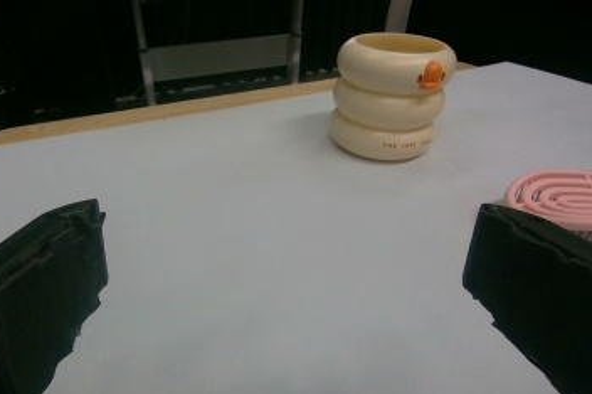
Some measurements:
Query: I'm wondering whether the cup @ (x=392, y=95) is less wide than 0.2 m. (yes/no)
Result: yes
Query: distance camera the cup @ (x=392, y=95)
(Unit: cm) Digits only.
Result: 31.2
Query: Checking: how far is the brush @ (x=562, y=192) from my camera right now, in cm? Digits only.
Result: 25.7
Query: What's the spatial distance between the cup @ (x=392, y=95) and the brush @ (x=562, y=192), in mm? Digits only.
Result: 142
